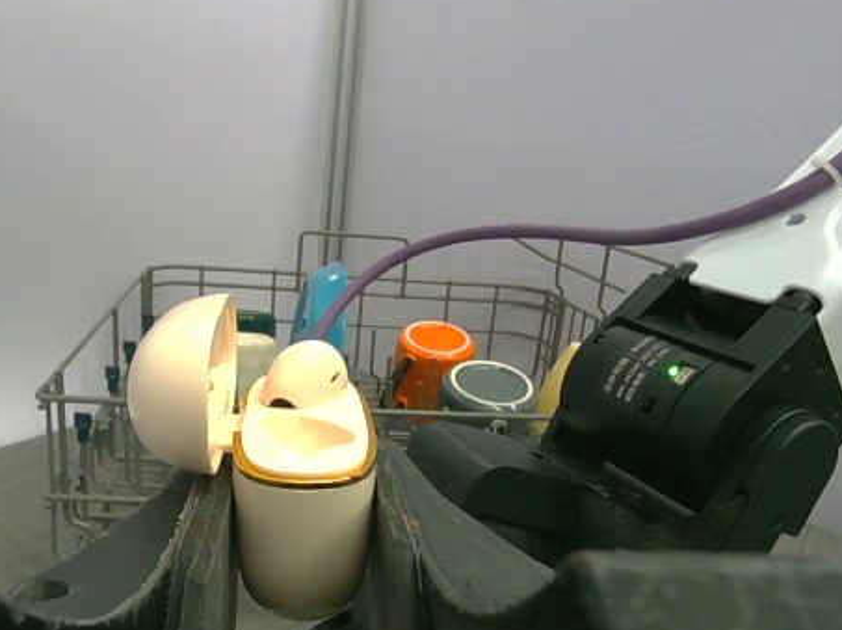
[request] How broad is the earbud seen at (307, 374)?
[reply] 1.4 cm.
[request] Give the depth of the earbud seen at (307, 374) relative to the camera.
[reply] 11.9 cm.
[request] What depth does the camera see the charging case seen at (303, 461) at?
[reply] 10.8 cm.
